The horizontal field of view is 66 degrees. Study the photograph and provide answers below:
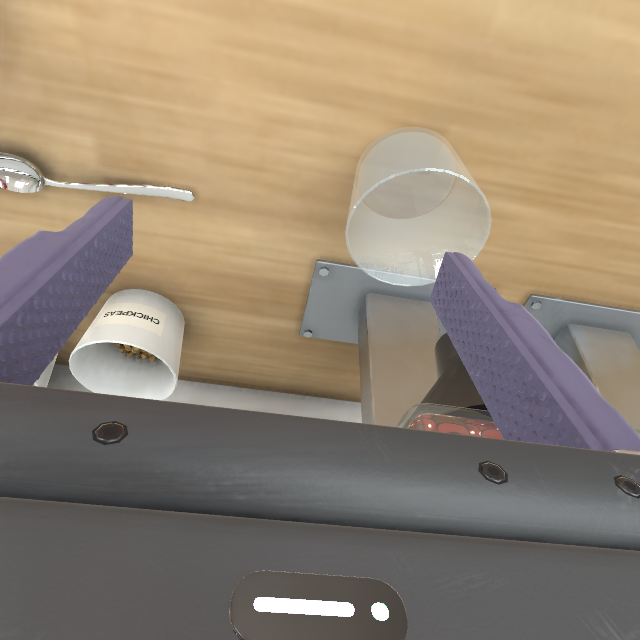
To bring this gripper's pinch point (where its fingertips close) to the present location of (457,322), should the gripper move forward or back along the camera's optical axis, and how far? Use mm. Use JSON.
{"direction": "back", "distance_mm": 22}

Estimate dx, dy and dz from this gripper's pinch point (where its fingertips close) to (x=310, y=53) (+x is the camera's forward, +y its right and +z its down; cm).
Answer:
(16.0, 0.5, -17.2)

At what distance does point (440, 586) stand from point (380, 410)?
14.87 inches

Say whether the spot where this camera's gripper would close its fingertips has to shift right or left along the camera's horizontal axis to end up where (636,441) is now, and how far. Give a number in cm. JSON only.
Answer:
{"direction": "right", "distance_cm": 8.4}

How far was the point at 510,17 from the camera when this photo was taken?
34.6 cm

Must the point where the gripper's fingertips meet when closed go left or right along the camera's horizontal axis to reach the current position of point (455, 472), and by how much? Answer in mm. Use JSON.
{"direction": "right", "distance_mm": 33}

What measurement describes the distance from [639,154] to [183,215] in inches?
16.24

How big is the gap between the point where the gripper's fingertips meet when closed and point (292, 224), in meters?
0.281

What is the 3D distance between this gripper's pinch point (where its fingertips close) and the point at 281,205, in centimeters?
27.1

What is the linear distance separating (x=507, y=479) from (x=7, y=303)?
4.41 inches

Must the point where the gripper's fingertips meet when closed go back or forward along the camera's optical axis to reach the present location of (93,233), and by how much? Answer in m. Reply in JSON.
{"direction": "back", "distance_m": 0.050}

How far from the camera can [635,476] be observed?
0.083m

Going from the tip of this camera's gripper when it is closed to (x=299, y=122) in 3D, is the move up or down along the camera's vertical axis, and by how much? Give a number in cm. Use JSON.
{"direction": "up", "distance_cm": 13.6}

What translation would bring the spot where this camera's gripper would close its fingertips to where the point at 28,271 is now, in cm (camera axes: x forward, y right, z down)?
(-8.0, -6.3, 1.6)

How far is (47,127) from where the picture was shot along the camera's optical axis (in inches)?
16.25

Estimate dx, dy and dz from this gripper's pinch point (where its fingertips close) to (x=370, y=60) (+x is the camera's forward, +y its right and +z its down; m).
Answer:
(0.163, 0.050, -0.168)

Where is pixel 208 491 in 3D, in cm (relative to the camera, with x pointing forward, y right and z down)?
(6.4, -1.5, 2.3)

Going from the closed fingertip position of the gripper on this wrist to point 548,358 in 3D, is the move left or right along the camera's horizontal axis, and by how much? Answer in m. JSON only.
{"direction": "right", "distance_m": 0.077}

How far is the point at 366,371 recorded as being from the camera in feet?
1.553

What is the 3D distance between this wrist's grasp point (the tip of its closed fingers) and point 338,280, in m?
0.320
